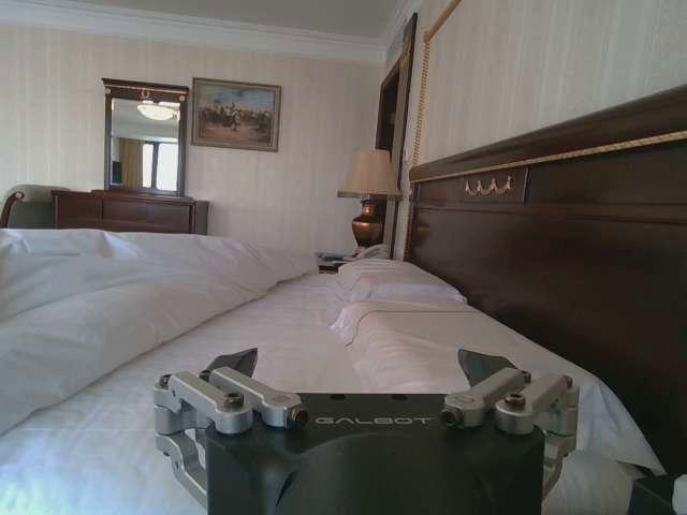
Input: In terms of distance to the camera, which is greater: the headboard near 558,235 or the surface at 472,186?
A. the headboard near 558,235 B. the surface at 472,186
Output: B. the surface at 472,186
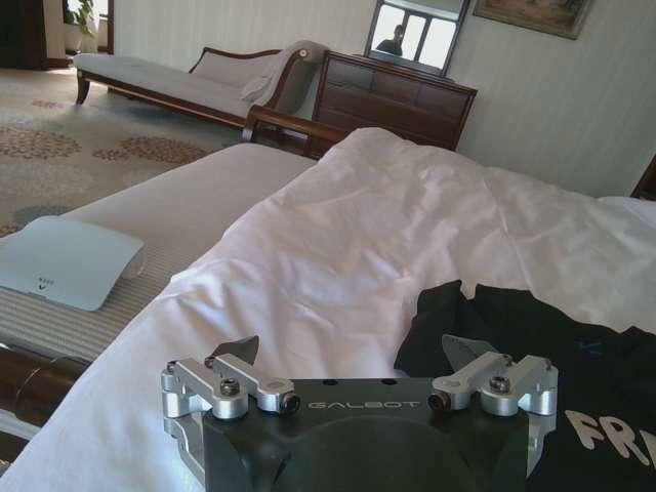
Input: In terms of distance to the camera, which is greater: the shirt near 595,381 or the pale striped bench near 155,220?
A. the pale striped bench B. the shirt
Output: A. the pale striped bench
